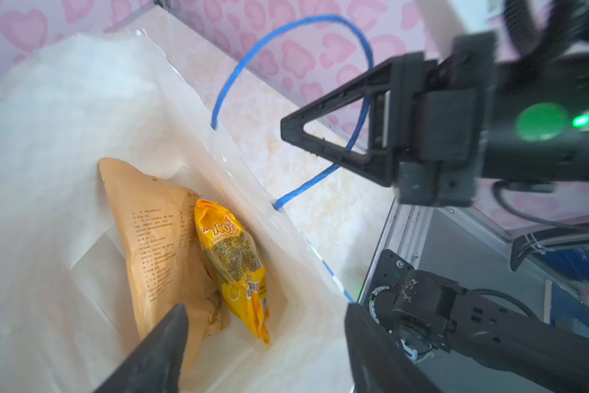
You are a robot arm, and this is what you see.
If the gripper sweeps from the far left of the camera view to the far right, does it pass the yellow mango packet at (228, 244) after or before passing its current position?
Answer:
before
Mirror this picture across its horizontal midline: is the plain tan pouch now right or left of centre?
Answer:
left
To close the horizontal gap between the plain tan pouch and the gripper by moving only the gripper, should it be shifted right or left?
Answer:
left
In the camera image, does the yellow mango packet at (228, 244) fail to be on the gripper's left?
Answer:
no
